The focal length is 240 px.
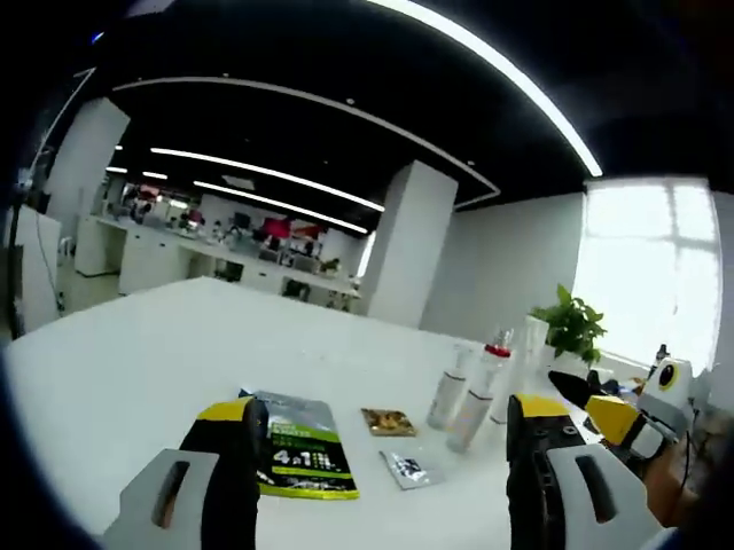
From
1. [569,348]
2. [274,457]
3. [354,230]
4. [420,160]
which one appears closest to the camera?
[274,457]

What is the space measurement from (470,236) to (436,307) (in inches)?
47.50

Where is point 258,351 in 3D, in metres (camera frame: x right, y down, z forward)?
(-0.210, 0.108, 0.379)

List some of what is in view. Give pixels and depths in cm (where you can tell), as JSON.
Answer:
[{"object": "white table", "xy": [138, 366]}, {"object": "green foil sachet", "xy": [301, 449], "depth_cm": 18.7}]

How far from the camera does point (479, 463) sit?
0.728 feet

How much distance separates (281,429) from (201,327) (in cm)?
29.7

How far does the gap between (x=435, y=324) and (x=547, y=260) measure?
1.92 metres

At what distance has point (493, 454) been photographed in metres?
0.24

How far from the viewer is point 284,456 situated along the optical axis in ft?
0.56

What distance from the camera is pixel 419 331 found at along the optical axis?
3.703ft

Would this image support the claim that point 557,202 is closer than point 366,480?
No

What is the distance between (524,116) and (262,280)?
2894 mm

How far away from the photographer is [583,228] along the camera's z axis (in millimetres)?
1754

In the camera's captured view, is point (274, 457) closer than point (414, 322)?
Yes

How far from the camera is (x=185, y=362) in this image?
24.1 cm

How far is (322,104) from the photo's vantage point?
2.12 m

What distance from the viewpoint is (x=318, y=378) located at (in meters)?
0.36

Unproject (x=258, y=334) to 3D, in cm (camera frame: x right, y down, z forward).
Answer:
(-25.3, 9.4, 46.3)
